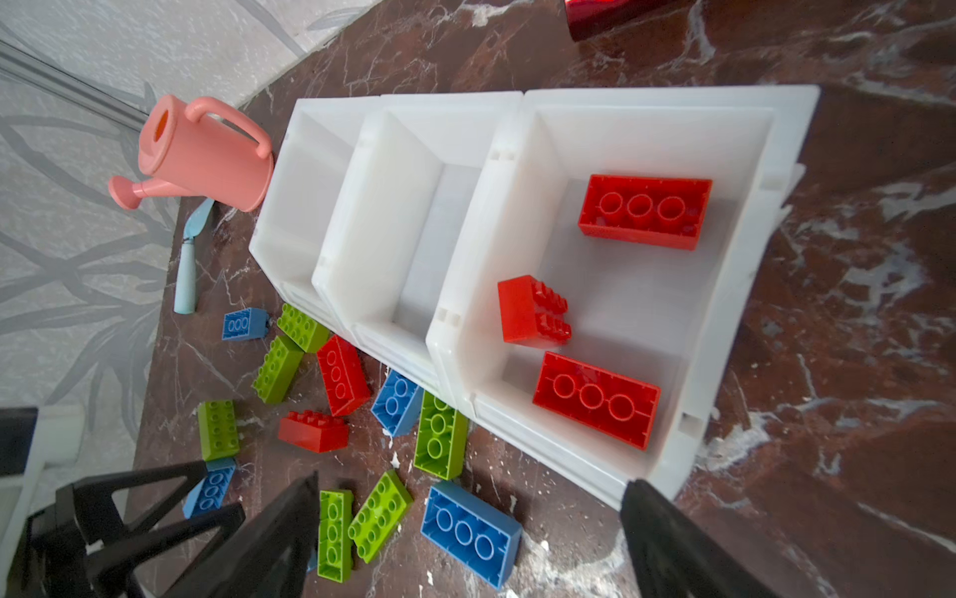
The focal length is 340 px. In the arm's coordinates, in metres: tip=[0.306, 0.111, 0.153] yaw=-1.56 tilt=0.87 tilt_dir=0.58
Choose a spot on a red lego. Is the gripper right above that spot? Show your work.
Red lego: at (609, 401)
Where the gripper would land: (563, 442)
Offset right in the image ≈ 0.021 m
Offset up in the image ≈ 0.020 m
Image right, in the arm's axes = (cos(yaw), sin(yaw)) = (cos(-1.56), sin(-1.56)) = (0.011, -1.000)
Image up, in the arm's axes = (-sin(yaw), cos(yaw)) = (1.000, 0.011)
Move = offset right × image right + offset up × image up = 0.021 × (0.011, -1.000) + 0.020 × (1.000, 0.011) = (0.020, -0.021) m
Target = tip + move = (0.306, 0.111) + (0.020, -0.021) = (0.326, 0.090) m
Distance to move = √(0.020² + (-0.021)²) = 0.029 m
Lined up (within 0.02 m)? 0.029 ≥ 0.02, so no
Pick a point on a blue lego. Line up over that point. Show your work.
Blue lego: at (463, 524)
Where the gripper would land: (563, 442)
Offset right in the image ≈ -0.079 m
Offset up in the image ≈ -0.057 m
Image right, in the arm's axes = (cos(yaw), sin(yaw)) = (cos(-1.56), sin(-1.56)) = (0.011, -1.000)
Image up, in the arm's axes = (-sin(yaw), cos(yaw)) = (1.000, 0.011)
Move = offset right × image right + offset up × image up = -0.079 × (0.011, -1.000) + (-0.057) × (1.000, 0.011) = (-0.058, 0.078) m
Target = tip + move = (0.306, 0.111) + (-0.058, 0.078) = (0.248, 0.189) m
Distance to move = √((-0.058)² + 0.078²) = 0.097 m
Lined up before the move (within 0.02 m)? 0.097 ≥ 0.02, so no
